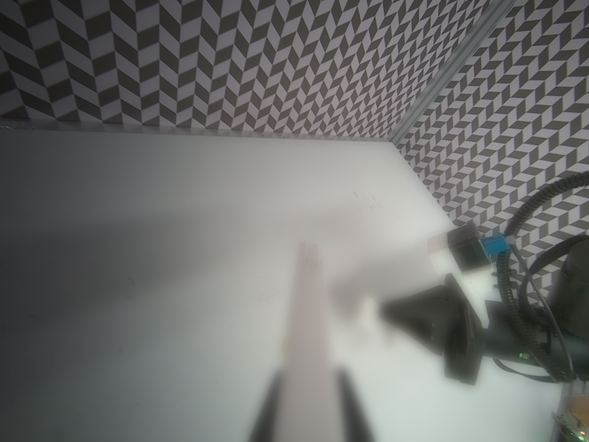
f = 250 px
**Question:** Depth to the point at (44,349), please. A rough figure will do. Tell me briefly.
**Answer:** It's roughly 0.21 metres from the lens.

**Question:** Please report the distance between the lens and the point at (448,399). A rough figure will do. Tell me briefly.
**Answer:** It's roughly 0.35 metres from the lens.

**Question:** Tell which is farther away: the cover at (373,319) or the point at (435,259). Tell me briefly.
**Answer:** The cover at (373,319).

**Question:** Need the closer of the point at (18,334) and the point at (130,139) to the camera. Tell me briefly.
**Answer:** Should be the point at (18,334).

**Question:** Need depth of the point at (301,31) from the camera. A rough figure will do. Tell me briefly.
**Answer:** That's 0.43 metres.

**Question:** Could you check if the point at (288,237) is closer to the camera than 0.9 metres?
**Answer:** Yes.

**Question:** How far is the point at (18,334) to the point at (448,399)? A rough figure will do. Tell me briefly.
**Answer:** 0.52 metres

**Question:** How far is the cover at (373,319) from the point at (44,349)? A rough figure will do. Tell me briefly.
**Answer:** Straight line: 0.33 metres.

